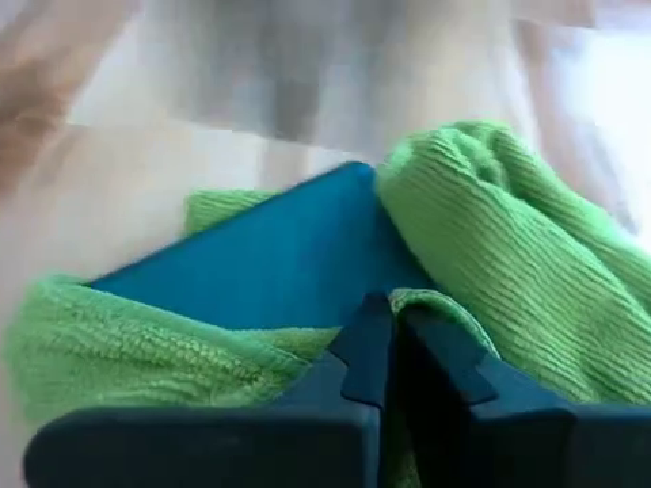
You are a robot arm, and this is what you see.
Q1. Does the surface at [6, 240] sit beyond the 20 cm mark from the camera?
A1. no

Q2. What's the depth to the surface at [220, 80], in centimeters? No need to be exact. Tell me briefly.
A2. About 16 cm.

Q3. Which is further into the scene, the surface at [87, 296] or the surface at [627, 144]? Tell me briefly.
A3. The surface at [627, 144] is further.

Q4. So how far away from us is the surface at [639, 275] in this picture, in centimeters? No need to be exact. Tell me briefly.
A4. It's about 10 cm away.

